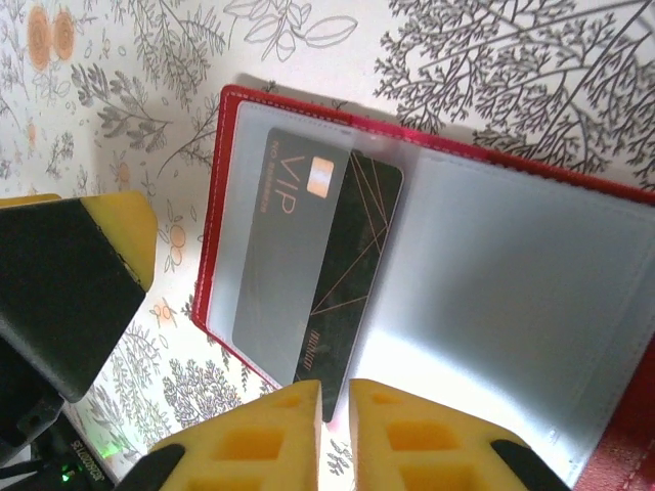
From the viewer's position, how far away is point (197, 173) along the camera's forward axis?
0.177 m

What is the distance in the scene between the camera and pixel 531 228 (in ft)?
0.316

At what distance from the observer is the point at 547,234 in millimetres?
95

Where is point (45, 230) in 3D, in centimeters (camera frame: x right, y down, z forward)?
(-7.6, -0.4, 10.6)

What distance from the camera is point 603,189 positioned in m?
0.087

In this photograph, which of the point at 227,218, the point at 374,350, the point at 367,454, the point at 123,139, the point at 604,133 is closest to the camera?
the point at 367,454

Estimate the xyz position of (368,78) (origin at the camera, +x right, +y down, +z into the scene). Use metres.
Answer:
(0.012, -0.050, 0.120)

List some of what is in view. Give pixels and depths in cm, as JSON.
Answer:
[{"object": "card holder", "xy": [224, 196], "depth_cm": 16.5}]

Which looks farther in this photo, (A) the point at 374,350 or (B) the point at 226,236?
(B) the point at 226,236

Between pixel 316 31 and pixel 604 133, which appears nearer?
pixel 604 133

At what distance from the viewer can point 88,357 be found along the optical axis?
0.378ft

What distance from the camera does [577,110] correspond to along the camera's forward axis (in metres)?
0.089

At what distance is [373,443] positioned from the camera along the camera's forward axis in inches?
2.49

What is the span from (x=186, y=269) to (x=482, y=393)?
141 millimetres

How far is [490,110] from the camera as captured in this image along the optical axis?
0.329 feet

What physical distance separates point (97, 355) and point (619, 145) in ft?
0.478

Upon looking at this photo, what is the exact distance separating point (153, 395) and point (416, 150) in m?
0.204

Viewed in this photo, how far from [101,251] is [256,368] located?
0.259 feet
